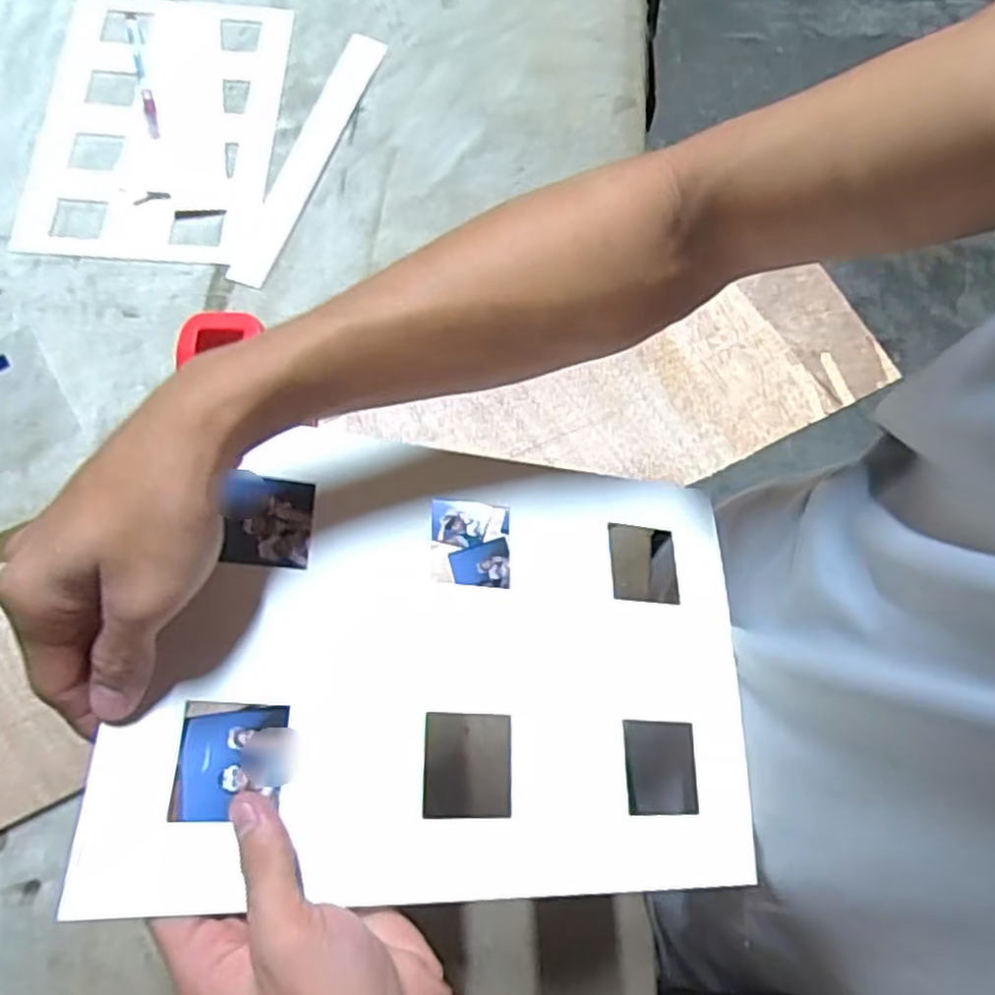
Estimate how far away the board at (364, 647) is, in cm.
34.8
